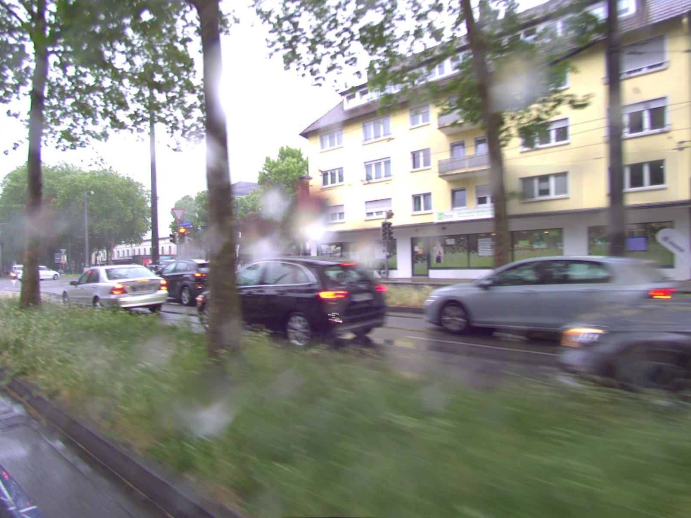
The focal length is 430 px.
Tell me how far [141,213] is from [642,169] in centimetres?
7557

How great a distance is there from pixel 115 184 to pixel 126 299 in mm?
75969

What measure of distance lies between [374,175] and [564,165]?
40.3ft

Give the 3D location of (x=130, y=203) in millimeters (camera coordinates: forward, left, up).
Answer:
(74226, 37601, 9443)

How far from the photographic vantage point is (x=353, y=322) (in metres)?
7.18

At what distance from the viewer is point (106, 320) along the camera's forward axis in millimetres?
7678

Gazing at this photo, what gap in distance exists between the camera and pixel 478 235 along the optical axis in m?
25.3

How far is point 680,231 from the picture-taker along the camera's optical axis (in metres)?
19.4

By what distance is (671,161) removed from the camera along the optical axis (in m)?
19.5

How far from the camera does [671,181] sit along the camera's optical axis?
771 inches

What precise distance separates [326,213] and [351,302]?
26349 mm

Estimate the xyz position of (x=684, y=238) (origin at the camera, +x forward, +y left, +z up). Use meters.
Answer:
(18.87, -14.54, 0.85)

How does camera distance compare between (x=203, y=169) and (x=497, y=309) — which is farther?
(x=497, y=309)

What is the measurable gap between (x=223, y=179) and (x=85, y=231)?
8489 cm

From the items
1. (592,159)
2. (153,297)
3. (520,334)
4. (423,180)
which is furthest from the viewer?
(423,180)

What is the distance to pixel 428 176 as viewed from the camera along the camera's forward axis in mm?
27376

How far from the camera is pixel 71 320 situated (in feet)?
26.6

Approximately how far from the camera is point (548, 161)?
75.0ft

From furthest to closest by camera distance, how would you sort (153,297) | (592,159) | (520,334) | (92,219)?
(92,219) → (592,159) → (153,297) → (520,334)

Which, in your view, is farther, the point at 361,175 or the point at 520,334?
the point at 361,175

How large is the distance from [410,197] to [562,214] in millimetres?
9193

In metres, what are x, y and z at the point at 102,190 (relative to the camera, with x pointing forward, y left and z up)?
(70.89, 40.58, 11.08)
